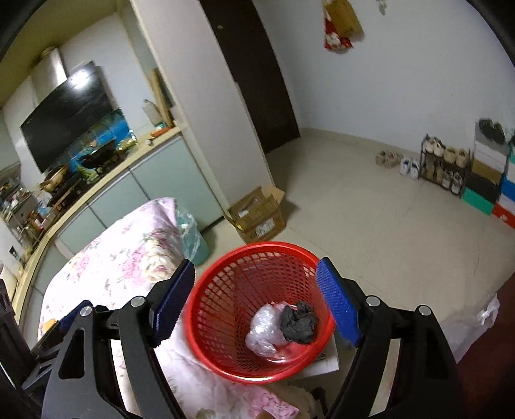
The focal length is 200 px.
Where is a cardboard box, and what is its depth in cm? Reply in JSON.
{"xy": [256, 217], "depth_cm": 108.4}
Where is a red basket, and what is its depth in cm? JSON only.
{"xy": [254, 275], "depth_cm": 32.8}
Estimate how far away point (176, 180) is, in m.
1.183
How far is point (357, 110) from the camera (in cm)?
147.4
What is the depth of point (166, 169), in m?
1.113
